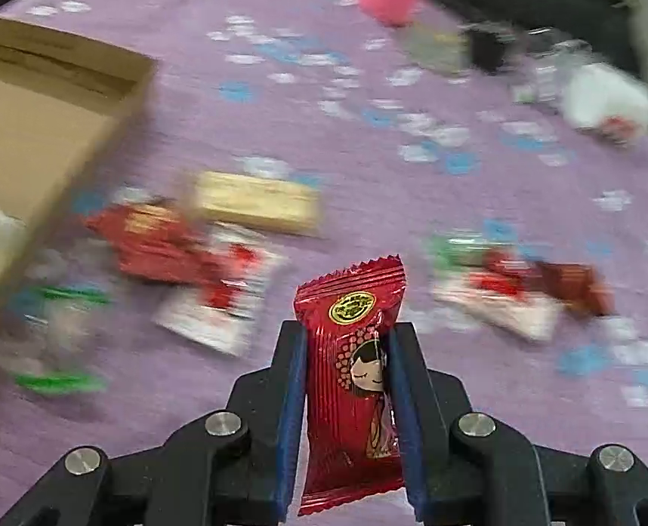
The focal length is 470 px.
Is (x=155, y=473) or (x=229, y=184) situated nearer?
(x=155, y=473)

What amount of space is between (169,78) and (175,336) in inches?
9.11

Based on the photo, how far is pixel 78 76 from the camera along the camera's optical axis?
292 millimetres

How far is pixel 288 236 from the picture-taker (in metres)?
0.272

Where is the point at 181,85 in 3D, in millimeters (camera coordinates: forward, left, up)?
(340, 116, 140)

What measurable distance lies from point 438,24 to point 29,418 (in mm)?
644

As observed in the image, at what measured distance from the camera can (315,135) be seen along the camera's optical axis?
341 mm

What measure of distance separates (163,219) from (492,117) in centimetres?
37.7

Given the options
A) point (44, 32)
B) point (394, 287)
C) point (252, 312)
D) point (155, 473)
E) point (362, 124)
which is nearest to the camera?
point (155, 473)

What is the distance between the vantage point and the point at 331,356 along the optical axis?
0.117m

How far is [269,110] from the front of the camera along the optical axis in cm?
34.8

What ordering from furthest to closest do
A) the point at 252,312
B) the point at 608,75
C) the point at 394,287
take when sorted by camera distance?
the point at 608,75, the point at 252,312, the point at 394,287

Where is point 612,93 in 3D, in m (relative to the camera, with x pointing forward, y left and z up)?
(0.454, -0.350, 0.197)

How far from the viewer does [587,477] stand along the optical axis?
0.067 metres

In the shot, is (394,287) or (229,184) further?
(229,184)

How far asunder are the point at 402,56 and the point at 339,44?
0.242ft

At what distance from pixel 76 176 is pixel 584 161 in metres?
0.494

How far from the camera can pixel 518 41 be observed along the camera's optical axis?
1.747 ft

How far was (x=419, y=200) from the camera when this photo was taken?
0.326m

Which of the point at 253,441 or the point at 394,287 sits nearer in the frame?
the point at 253,441

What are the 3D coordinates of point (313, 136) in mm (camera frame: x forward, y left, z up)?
(339, 8, 94)

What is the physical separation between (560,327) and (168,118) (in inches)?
12.27

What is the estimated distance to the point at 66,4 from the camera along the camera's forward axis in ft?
1.204
